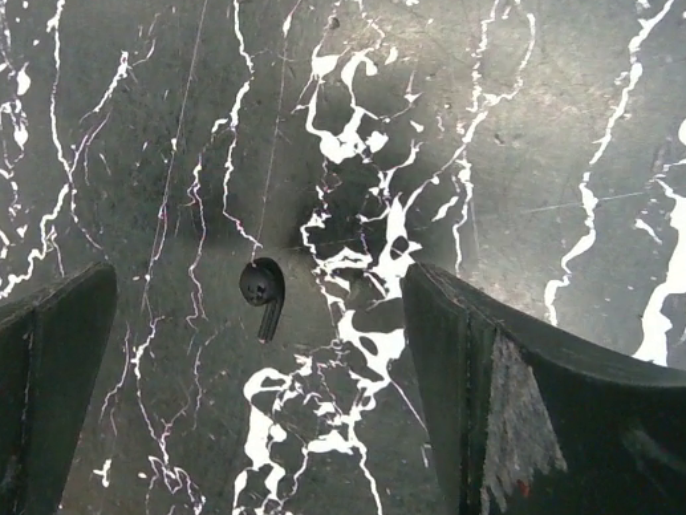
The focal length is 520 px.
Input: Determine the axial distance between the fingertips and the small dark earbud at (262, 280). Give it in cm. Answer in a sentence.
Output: To be level with the small dark earbud at (262, 280), the gripper must still advance 3.1 cm.
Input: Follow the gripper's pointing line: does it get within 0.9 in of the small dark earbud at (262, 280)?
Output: Nope
